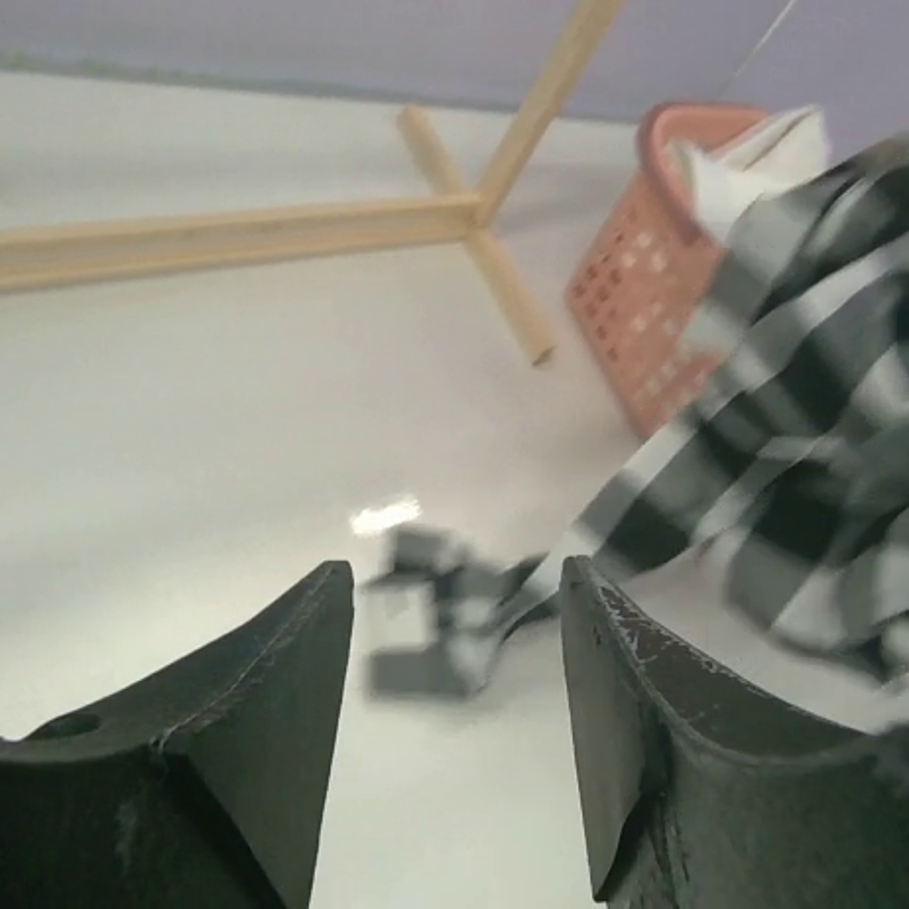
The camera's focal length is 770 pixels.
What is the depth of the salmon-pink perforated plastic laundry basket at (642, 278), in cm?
58.7
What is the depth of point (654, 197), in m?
0.545
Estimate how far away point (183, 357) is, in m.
0.495
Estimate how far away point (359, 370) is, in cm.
54.8
